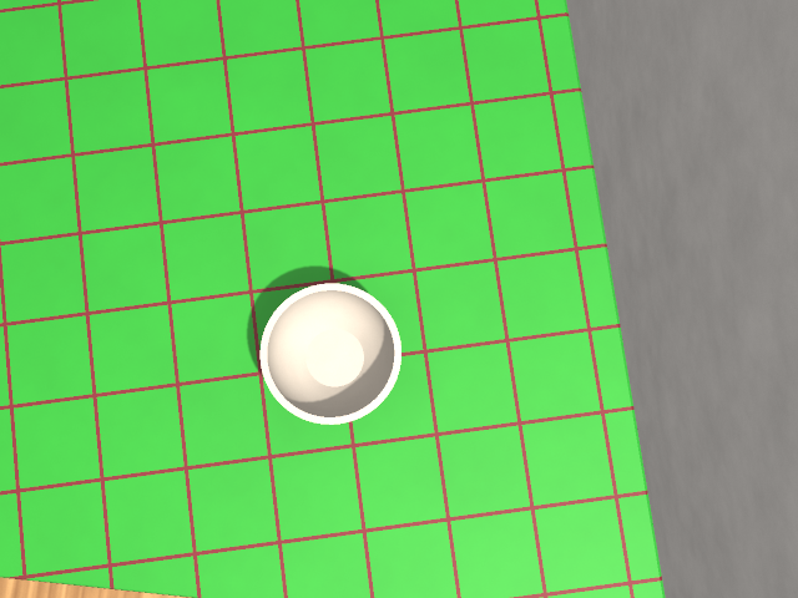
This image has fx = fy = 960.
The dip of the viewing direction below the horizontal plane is 82°.
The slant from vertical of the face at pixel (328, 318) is 47°.
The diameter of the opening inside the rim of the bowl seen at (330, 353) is 3 in.
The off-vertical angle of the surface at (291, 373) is 41°.
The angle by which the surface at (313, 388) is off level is 40°.
